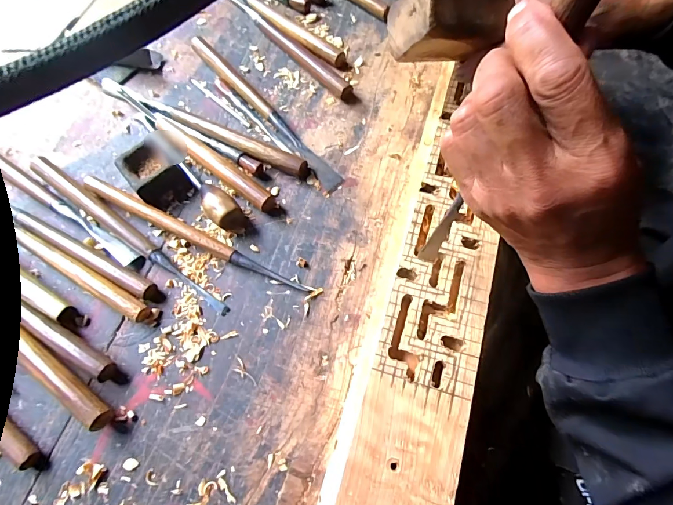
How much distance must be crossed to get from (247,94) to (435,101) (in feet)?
0.636

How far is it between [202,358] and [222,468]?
0.084m

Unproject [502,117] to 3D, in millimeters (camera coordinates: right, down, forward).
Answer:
(75, -61, 167)

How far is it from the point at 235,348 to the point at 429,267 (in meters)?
0.171

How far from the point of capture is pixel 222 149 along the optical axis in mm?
371

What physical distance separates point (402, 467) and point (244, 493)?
0.116m

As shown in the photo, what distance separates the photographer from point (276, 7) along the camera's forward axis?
46.3 cm

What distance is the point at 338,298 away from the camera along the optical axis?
0.315 meters

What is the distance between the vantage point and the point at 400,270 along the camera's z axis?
0.290 metres

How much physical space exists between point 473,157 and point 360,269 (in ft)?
0.509

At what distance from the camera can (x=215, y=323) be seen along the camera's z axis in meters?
0.313

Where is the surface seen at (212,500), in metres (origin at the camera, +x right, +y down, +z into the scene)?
(-0.089, 0.177, 0.264)

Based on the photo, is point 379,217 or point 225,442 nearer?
point 225,442

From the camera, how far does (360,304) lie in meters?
0.312

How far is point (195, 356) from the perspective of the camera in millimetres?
303

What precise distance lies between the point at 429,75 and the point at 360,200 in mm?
170

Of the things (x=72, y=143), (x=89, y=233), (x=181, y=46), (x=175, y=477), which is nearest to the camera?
(x=175, y=477)

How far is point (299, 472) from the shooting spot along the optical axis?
0.266m

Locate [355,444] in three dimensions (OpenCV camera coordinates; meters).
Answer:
(0.013, 0.128, 0.246)

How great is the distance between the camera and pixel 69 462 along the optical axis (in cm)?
28.1

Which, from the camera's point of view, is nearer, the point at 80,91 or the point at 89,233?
the point at 89,233

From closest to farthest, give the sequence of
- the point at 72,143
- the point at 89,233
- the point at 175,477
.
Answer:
the point at 175,477, the point at 89,233, the point at 72,143

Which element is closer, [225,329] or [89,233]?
[225,329]
